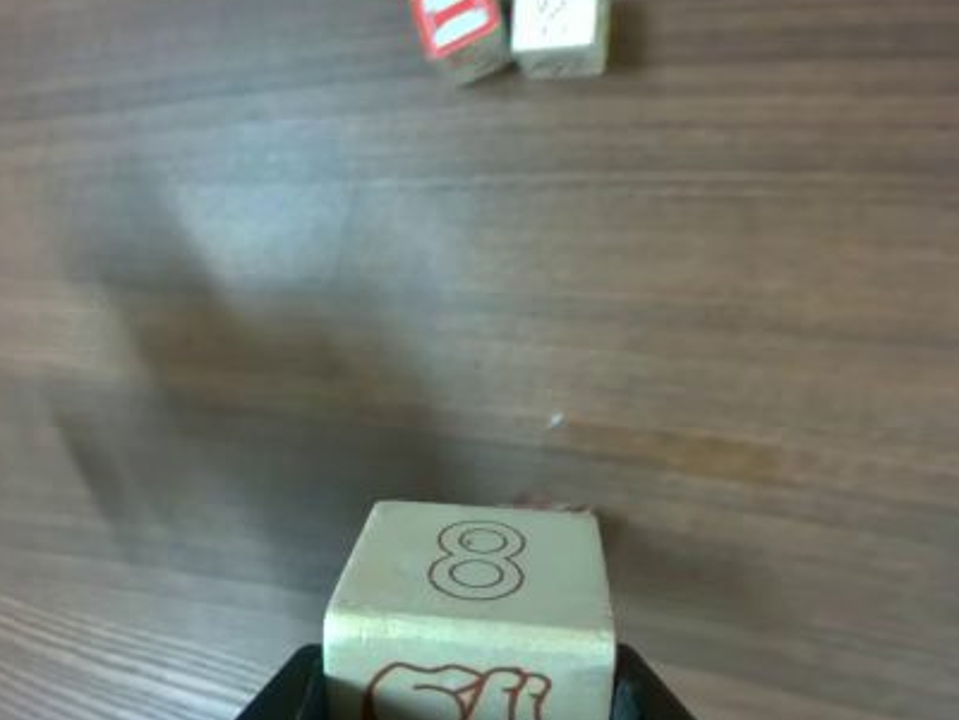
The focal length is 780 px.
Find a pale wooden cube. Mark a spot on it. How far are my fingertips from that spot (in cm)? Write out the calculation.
Where the fingertips would meet: at (465, 682), depth ≈ 9.5 cm
Pale wooden cube: at (471, 613), depth ≈ 8.3 cm
Forward = object depth − fingertip depth = 8.3 − 9.5 = -1.2 cm
Right of the fingertips ≈ 0.1 cm
Down from the fingertips ≈ -1.2 cm
Total distance = √(forward² + right² + down²) = √((-1.2)² + 0.1² + (-1.2)²) = 1.7 cm
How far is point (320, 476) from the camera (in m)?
0.35
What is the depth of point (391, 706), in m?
0.08
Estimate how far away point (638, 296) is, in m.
0.31
